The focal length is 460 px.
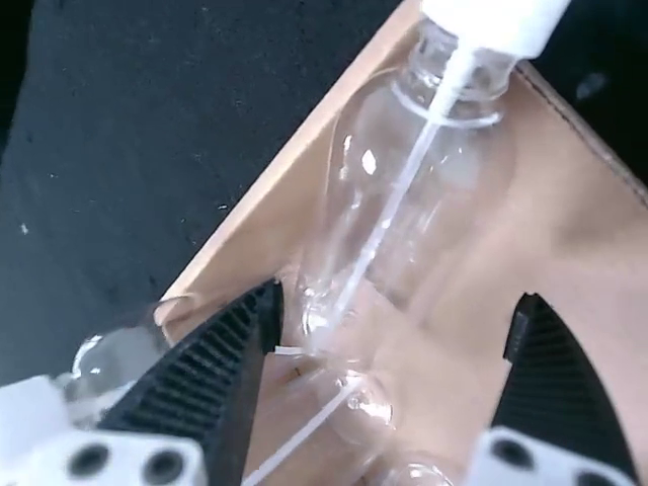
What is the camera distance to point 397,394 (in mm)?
184

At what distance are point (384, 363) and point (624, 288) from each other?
8.9 cm

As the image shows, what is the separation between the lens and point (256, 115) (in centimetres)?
20.2

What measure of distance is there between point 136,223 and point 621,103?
0.818 ft

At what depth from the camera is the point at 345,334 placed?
19.4 centimetres

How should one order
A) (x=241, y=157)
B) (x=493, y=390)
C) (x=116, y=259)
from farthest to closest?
(x=116, y=259) → (x=241, y=157) → (x=493, y=390)

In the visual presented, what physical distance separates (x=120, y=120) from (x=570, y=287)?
0.806 ft

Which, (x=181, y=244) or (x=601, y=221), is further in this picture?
(x=181, y=244)

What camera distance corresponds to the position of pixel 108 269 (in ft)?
1.033

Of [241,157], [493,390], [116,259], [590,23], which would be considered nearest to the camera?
[590,23]

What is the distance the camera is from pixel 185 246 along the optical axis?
0.252m

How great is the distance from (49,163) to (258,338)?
1.005 feet

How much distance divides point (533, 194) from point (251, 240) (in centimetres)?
9.2

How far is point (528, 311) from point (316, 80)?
4.54 inches

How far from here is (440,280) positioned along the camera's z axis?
16.3 centimetres

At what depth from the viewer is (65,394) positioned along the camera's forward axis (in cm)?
11.5

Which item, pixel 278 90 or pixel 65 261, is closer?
pixel 278 90

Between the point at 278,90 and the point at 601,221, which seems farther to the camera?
the point at 278,90

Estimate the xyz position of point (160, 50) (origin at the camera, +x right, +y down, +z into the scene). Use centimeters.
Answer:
(-7.9, -9.5, 23.3)

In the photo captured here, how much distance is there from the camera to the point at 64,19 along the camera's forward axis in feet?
0.953

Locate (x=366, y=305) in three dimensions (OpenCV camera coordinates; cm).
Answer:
(1.9, 2.7, 18.5)

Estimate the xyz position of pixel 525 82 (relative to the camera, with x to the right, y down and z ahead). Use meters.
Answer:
(0.060, -0.045, 0.134)

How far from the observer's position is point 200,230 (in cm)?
24.0
